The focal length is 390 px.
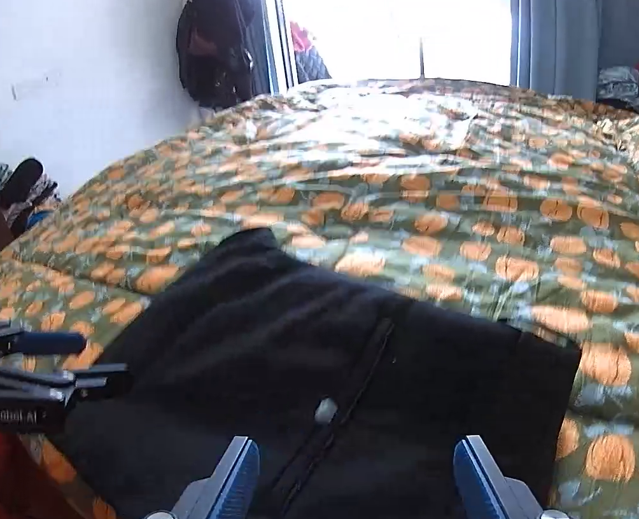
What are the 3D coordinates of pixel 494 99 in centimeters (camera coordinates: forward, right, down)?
(122.7, 59.9, -60.6)

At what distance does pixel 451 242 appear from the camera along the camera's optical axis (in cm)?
41.6

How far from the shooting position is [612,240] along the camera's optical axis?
382mm

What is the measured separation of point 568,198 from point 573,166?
0.705 feet

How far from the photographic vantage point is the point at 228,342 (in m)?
0.246

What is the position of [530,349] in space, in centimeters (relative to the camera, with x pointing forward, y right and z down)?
(17.5, 10.7, 4.2)

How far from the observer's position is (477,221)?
0.445 metres

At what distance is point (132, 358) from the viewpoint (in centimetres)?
26.2

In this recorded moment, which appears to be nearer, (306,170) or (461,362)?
(461,362)

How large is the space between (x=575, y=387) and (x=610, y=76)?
229.4 centimetres

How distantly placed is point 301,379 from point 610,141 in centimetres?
105.4

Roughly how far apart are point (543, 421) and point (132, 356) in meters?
0.276

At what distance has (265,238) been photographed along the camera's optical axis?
0.357 metres

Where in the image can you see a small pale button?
[326, 409]

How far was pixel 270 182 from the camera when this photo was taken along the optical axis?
2.003 ft

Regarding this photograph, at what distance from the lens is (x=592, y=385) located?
0.675ft

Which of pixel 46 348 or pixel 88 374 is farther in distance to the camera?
pixel 46 348

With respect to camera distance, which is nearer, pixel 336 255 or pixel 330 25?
pixel 336 255
